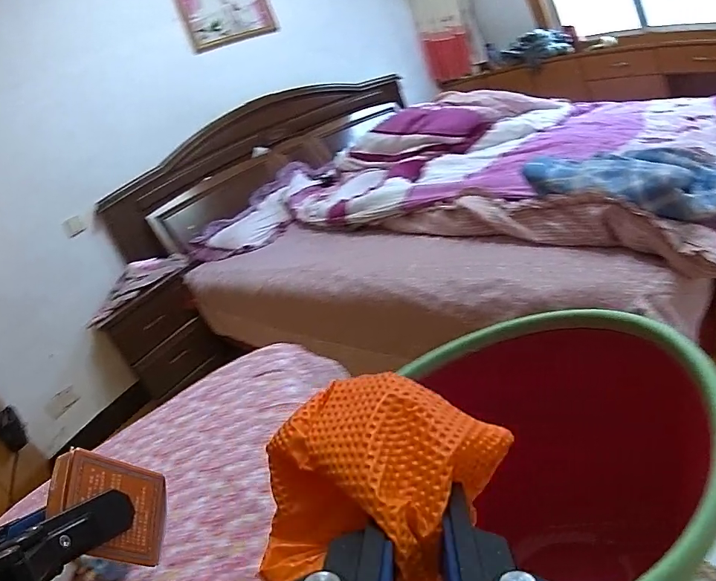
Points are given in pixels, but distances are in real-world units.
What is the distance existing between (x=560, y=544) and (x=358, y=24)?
3.297 metres

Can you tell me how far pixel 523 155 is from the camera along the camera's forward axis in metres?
1.242

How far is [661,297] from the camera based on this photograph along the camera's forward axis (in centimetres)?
50.6

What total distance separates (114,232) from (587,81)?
2853mm

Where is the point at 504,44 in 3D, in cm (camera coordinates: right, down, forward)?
(104.8, -199.3, 308.7)

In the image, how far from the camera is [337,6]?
2.733 meters

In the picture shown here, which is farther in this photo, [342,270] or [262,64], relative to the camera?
[262,64]

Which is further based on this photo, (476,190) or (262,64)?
(262,64)

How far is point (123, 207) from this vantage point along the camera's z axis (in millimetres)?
2034

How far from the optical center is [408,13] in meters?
3.105

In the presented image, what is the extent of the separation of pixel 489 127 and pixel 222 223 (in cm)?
129.0

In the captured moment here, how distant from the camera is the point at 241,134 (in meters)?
2.391

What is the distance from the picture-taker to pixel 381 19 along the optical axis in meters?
2.970

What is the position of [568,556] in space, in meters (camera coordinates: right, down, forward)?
(0.195, 0.243, 0.339)

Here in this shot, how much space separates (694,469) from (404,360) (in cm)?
73.6

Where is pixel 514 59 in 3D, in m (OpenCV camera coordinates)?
(1.019, -1.686, 2.795)

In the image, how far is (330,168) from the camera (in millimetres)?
2513

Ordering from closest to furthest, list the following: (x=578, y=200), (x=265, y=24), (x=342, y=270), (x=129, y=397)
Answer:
(x=578, y=200) → (x=342, y=270) → (x=129, y=397) → (x=265, y=24)

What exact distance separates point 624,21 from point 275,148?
2559 mm

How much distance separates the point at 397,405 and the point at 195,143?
2.438 m

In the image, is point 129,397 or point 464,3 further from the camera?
point 464,3

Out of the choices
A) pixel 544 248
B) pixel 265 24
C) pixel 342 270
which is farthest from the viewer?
pixel 265 24

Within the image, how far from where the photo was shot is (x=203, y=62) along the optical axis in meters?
2.244
